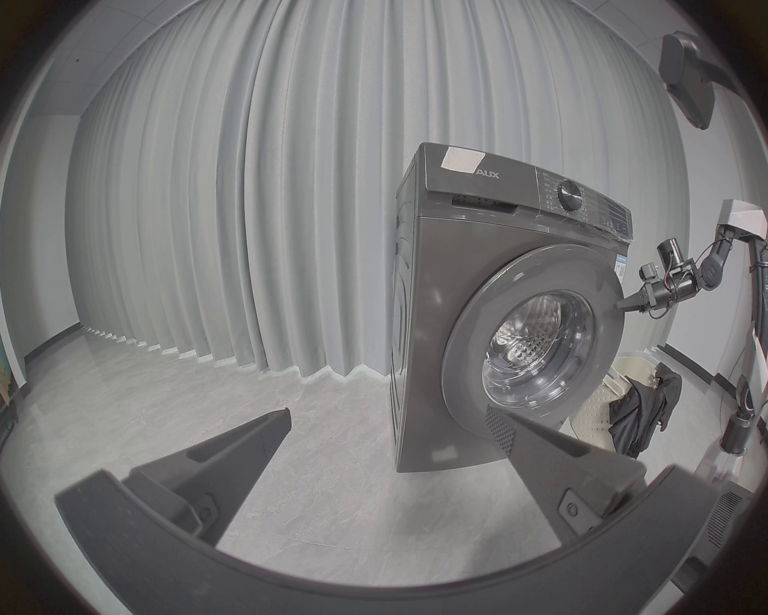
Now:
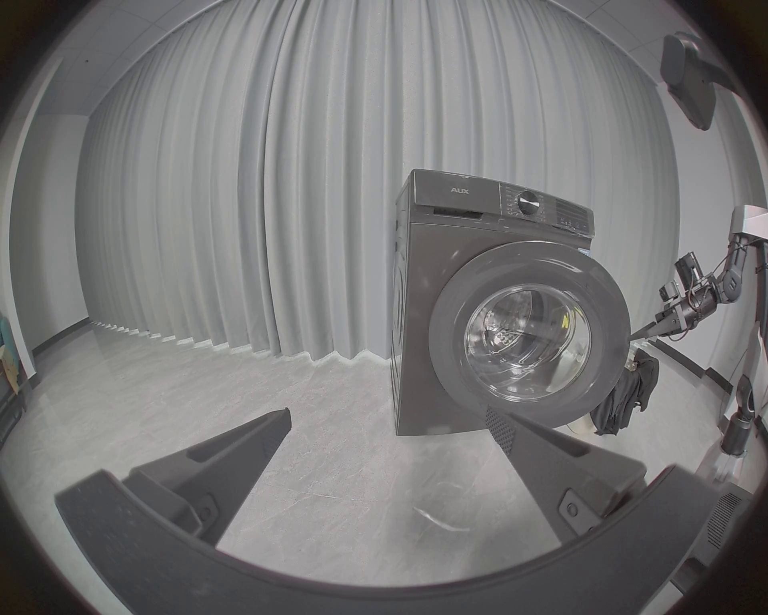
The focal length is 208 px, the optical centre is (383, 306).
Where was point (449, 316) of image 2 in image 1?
[470, 345]
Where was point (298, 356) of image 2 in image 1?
[287, 371]
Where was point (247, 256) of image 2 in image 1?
[228, 260]
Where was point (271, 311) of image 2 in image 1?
[255, 322]
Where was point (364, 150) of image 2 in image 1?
[358, 137]
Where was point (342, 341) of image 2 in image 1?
[335, 354]
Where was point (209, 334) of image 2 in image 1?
[193, 344]
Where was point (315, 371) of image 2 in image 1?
[305, 389]
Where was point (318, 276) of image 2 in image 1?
[307, 283]
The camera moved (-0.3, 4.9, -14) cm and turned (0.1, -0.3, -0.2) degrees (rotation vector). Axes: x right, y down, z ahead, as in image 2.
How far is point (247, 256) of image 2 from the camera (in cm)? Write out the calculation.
Same point in image 1: (228, 260)
Lens distortion: too large to triangulate
Estimated depth ≈ 97.5 cm
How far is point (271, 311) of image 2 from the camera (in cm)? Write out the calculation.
Same point in image 1: (255, 322)
Lens distortion: too large to triangulate
Estimated depth ≈ 105.3 cm
